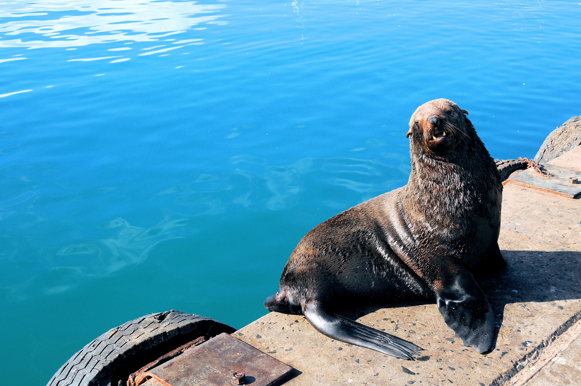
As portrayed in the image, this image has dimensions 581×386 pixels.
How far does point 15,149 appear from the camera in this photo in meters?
9.12

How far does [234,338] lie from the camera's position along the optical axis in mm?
2852

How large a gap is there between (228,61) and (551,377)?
1360 cm

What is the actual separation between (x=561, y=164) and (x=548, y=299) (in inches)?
108

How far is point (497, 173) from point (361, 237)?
1.04 meters

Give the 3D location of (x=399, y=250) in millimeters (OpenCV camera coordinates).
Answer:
(769, 404, 3279)

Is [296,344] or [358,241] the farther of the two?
[358,241]

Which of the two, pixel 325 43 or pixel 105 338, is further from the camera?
pixel 325 43

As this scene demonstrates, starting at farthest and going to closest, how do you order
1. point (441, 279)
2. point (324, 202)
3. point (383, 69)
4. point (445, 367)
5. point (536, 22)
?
point (536, 22), point (383, 69), point (324, 202), point (441, 279), point (445, 367)

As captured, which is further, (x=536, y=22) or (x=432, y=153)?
(x=536, y=22)

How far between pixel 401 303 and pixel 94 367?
2019 millimetres

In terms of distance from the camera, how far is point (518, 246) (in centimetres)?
379

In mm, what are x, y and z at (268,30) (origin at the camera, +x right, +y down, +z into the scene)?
(-913, -6764, 19344)

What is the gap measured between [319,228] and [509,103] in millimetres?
9566

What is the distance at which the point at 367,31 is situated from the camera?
60.4 feet

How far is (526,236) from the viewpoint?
3910mm

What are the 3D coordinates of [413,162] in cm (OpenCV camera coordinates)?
(89, -22, 337)

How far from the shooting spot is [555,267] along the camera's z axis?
3445 millimetres

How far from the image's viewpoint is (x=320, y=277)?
328 centimetres

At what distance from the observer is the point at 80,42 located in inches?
698

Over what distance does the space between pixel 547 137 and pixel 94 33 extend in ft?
58.9

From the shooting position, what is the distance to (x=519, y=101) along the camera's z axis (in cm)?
1142

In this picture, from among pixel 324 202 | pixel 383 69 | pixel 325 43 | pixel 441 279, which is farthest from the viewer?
pixel 325 43
